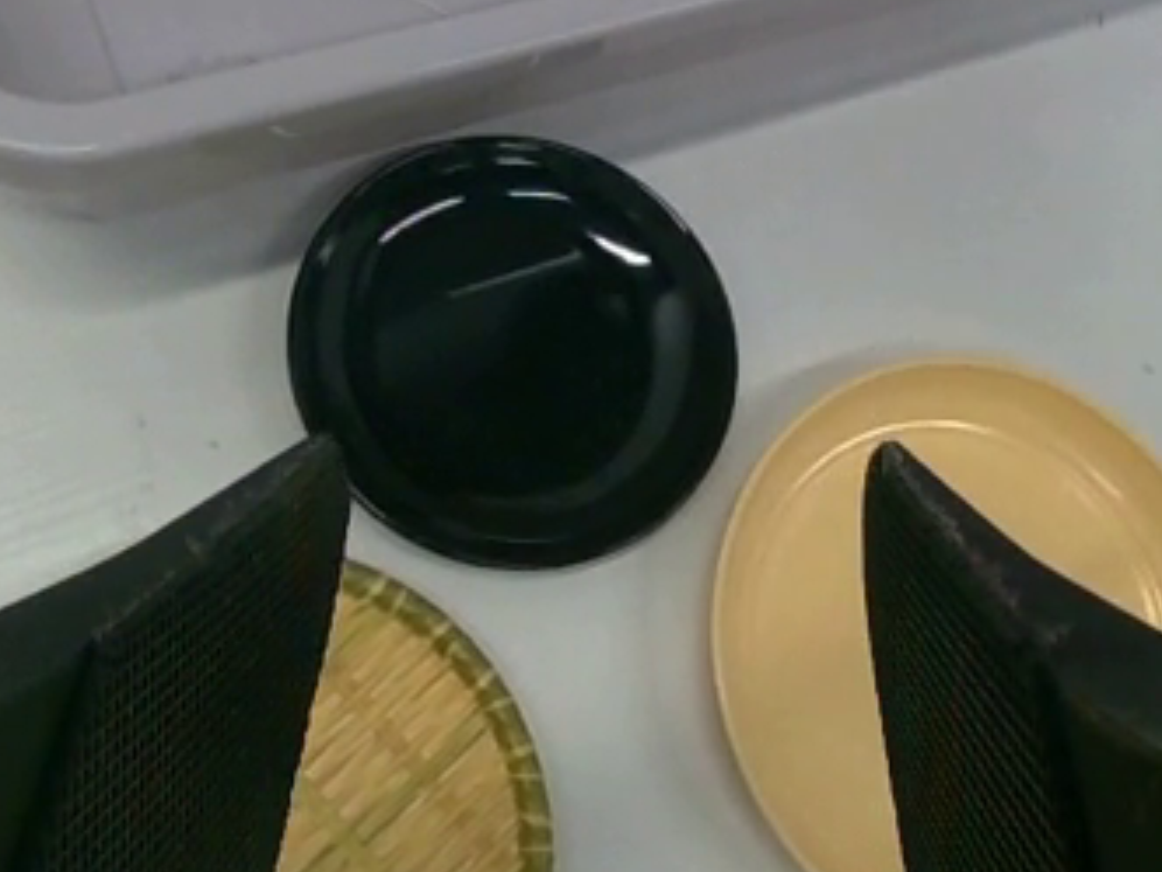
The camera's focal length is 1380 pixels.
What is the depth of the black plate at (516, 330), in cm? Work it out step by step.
Physical size ~ 14.8 cm
Edges: (383, 169), (646, 531)
Size in pixels = sqrt((646 - 383)**2 + (531 - 169)**2) = 447 px
Depth = focal length * physical size / size in pixels = 1380 * 14.8 / 447 = 45.7 cm
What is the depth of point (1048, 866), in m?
0.076
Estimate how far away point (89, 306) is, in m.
0.434
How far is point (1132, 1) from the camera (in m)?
0.610
